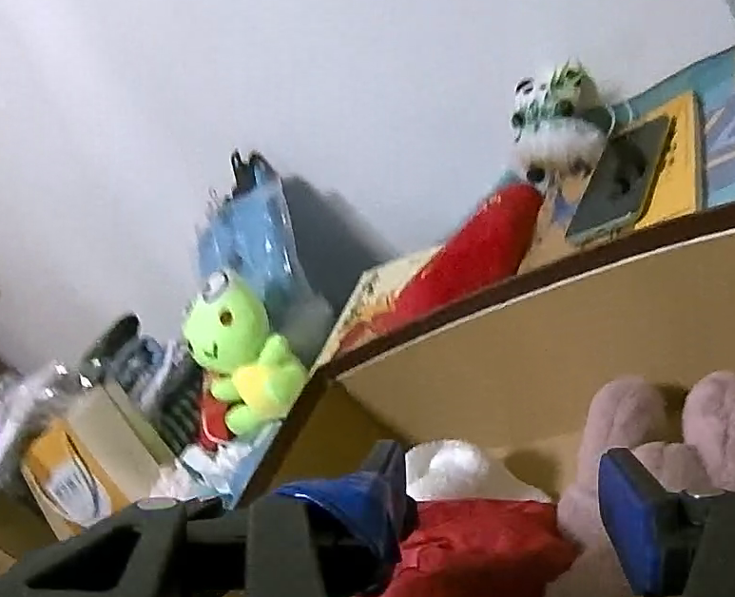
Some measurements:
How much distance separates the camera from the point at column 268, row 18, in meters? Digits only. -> 0.787
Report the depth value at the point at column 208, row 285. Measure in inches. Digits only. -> 31.8
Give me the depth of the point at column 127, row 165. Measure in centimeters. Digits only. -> 106.9
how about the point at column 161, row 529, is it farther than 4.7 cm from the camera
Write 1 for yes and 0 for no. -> 1
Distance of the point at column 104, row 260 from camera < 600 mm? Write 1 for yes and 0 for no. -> 0
